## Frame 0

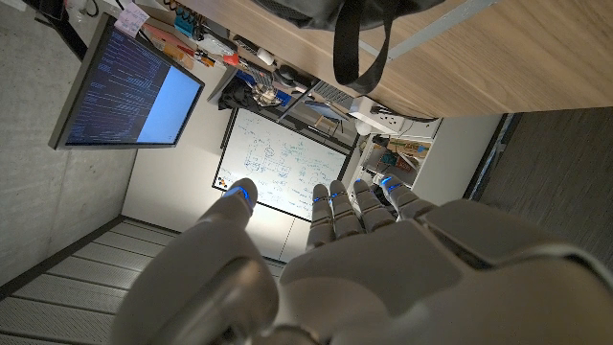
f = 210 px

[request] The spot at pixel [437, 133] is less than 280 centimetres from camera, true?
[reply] Yes.
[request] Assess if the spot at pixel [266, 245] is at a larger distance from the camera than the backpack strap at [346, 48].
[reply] Yes.
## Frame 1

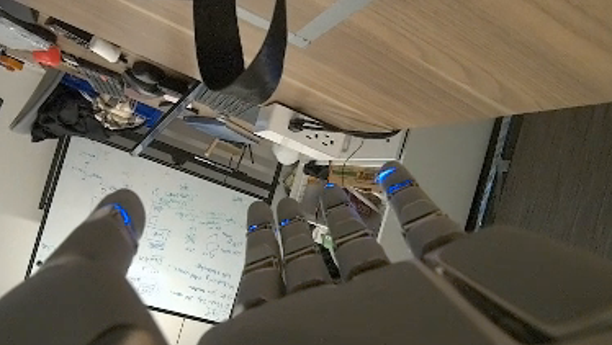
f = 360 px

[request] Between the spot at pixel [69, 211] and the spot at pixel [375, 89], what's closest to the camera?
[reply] The spot at pixel [375, 89].
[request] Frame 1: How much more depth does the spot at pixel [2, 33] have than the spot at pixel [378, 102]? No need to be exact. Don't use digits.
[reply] Twenty-three centimetres.
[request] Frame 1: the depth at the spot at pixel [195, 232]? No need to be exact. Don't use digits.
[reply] Two hundred two centimetres.
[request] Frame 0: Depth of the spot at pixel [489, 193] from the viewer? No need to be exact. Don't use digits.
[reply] One hundred fifty centimetres.
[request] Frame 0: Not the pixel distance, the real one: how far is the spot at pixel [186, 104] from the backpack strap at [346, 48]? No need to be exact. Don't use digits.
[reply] One hundred thirteen centimetres.
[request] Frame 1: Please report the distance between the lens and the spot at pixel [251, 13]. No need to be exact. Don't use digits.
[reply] Thirty-five centimetres.
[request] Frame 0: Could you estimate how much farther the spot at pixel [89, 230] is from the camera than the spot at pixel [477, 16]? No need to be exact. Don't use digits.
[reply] One hundred fifty-nine centimetres.
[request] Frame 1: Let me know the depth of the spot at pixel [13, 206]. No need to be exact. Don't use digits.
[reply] One hundred seventy-seven centimetres.
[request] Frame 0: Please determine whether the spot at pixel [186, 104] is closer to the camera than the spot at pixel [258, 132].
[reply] Yes.
